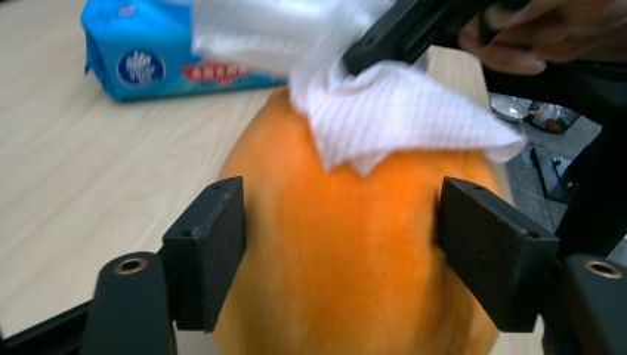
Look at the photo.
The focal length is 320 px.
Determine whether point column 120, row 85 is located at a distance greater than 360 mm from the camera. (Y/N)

N

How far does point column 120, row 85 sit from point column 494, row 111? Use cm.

Looks like 153.5 cm.

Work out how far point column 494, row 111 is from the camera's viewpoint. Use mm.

1429 mm from the camera.

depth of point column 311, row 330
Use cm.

I'd say 8.0 cm.

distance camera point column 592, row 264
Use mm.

Close to 62 mm.

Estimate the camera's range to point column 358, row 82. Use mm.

That's 113 mm.

